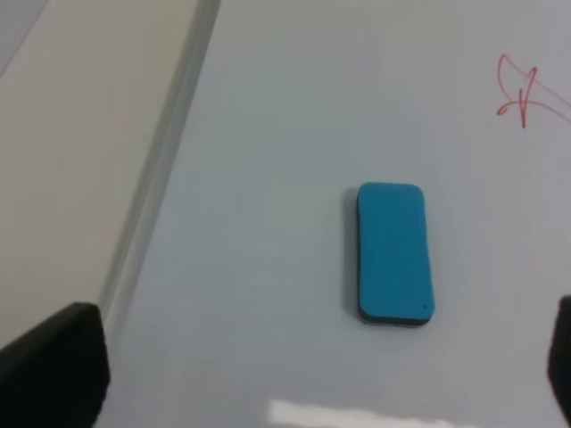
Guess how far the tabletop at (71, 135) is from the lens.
16.6in.
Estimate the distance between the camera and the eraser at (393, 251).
14.5in.
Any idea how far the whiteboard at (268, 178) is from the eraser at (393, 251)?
4.4in.
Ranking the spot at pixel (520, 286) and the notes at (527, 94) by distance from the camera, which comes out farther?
The notes at (527, 94).
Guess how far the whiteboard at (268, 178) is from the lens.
16.3in.
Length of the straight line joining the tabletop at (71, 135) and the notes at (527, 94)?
15.1in.
